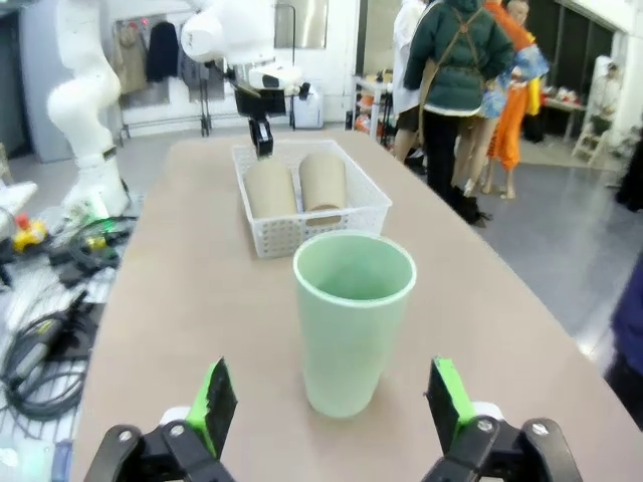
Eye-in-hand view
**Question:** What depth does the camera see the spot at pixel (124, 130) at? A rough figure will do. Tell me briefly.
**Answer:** 3.6 m, roughly.

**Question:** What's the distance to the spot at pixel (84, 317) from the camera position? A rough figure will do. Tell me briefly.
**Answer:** 0.6 m from the camera.

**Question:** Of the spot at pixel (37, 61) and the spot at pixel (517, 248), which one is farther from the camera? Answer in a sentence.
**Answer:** That would be the spot at pixel (37, 61).

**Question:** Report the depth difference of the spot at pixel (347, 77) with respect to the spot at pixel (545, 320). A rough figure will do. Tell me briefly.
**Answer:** Around 3.4 m deeper.

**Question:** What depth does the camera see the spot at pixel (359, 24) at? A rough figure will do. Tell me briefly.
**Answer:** 3.5 m from the camera.

